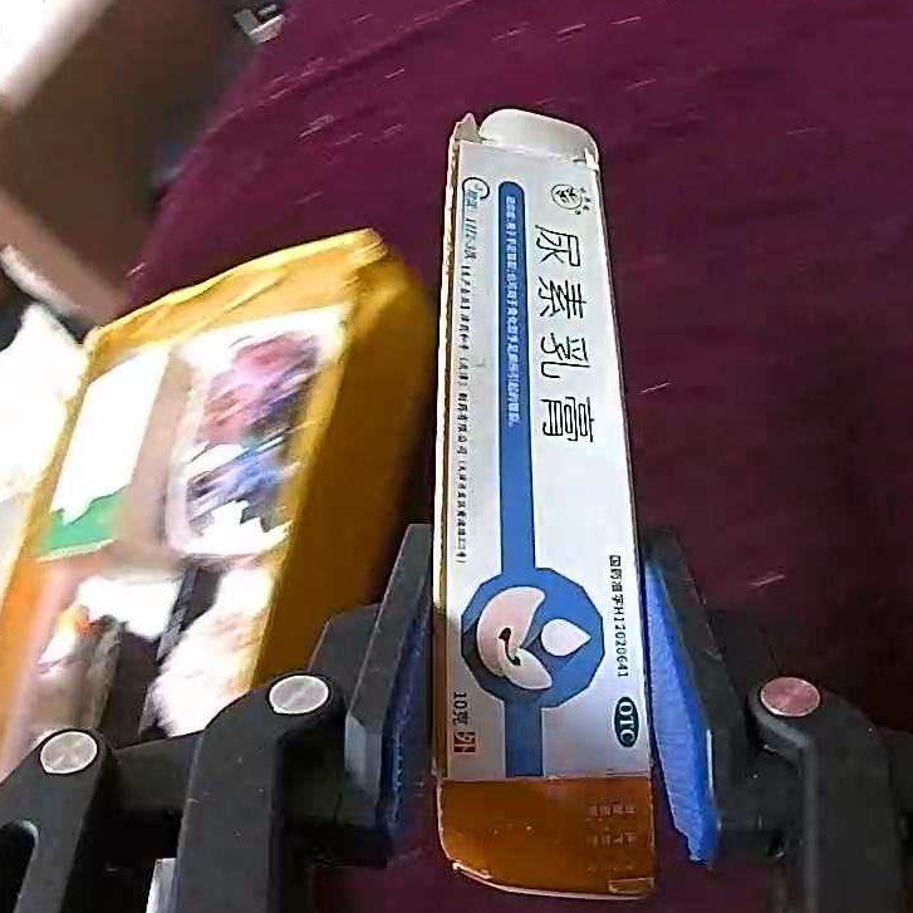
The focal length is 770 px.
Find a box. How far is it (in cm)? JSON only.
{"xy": [534, 462], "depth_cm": 11.5}
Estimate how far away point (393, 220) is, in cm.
36.2
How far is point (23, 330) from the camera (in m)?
1.50
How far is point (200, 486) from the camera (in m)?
0.27
